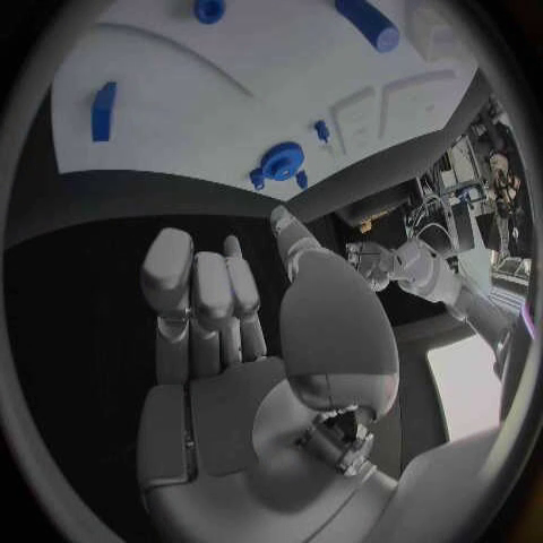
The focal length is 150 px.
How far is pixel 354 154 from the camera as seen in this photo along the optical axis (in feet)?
0.693

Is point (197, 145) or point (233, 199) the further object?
point (233, 199)

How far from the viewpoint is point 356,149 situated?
7.68 inches

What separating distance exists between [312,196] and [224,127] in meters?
0.340

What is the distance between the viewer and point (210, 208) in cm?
27.3

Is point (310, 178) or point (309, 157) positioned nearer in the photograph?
point (309, 157)

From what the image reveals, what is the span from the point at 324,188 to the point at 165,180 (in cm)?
35.7

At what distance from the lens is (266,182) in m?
0.245

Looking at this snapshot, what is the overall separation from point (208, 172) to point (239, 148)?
1.85 inches

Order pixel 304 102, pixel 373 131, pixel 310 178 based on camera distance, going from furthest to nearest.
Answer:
pixel 310 178
pixel 373 131
pixel 304 102

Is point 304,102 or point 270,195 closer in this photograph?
point 304,102

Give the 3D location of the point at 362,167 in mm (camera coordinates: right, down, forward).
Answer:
(222, -192, 285)

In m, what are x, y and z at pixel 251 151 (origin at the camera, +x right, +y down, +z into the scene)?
(-0.019, -0.113, 0.159)

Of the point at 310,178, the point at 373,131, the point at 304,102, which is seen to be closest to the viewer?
the point at 304,102

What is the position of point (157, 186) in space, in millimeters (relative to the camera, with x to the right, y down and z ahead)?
(-138, -86, 152)

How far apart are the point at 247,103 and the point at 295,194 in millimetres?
253

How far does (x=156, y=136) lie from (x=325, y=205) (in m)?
0.551

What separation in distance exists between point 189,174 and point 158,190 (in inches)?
2.00

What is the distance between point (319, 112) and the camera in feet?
0.402

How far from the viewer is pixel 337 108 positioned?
4.56 inches

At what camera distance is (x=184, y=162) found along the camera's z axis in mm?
134

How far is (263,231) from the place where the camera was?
3.345ft

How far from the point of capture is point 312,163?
0.731 feet
